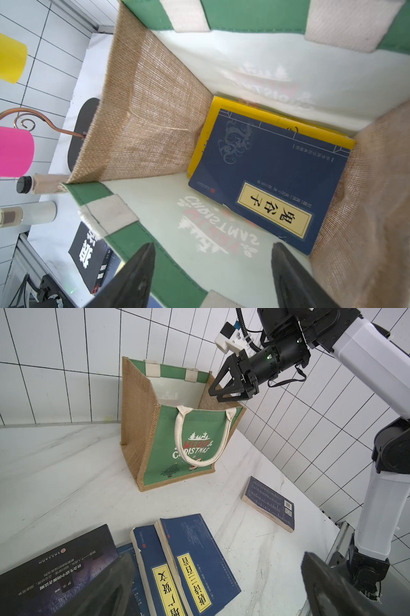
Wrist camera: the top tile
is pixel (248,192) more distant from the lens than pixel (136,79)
yep
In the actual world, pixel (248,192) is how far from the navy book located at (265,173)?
They're about 3.6 cm apart.
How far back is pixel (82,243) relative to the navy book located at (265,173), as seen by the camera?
That's about 19.4 cm.
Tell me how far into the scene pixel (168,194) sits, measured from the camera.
It's about 23.8 cm away.
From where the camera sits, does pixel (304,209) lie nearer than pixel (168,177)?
yep
